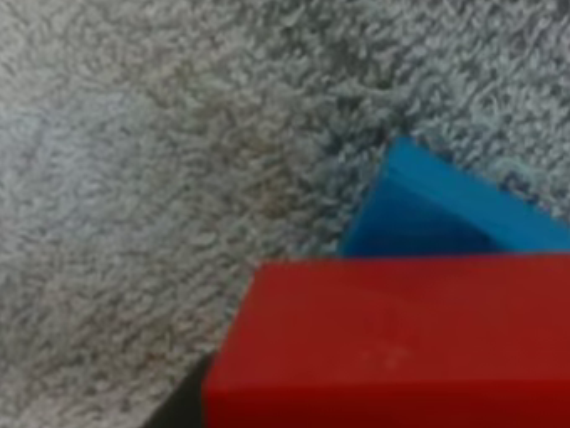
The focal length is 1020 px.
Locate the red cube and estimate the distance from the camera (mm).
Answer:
[436, 427], 93 mm

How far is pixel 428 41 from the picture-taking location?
0.523 ft

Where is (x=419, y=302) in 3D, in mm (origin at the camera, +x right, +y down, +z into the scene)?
(15, 10, 114)

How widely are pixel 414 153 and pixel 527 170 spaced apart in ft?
0.07

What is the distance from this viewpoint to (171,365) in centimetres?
17.9

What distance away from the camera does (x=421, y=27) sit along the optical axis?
0.16 meters

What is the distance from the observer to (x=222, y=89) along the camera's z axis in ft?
0.55

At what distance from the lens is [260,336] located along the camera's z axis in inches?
4.26

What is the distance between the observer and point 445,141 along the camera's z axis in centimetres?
16.3

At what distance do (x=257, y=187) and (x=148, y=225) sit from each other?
20 mm

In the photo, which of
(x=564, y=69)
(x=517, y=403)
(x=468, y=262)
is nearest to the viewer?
(x=517, y=403)

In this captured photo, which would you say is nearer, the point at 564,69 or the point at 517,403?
the point at 517,403

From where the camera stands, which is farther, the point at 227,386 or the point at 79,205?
the point at 79,205

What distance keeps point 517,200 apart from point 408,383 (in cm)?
7.2

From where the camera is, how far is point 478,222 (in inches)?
5.25

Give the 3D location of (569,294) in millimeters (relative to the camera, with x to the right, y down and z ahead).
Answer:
(32, 9, 114)

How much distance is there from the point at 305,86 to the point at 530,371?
81mm

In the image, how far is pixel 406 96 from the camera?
0.533ft
